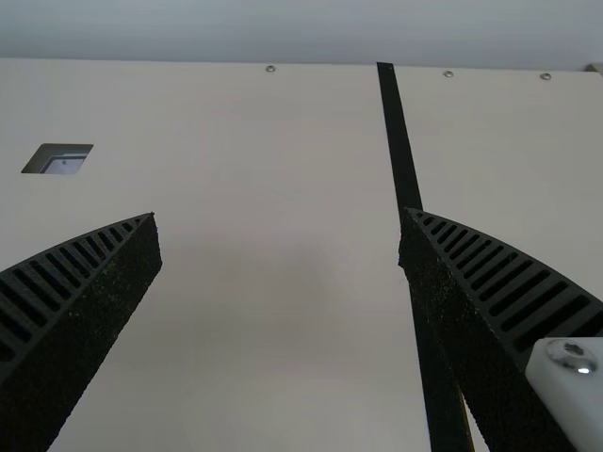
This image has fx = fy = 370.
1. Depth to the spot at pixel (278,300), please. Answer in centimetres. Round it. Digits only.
30
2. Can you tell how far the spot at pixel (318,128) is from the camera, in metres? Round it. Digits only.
0.45
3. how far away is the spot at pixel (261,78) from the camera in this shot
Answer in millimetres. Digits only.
518
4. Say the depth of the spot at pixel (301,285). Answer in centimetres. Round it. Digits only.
31
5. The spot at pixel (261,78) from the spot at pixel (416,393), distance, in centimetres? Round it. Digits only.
44
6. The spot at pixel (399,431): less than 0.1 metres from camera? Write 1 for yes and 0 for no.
0
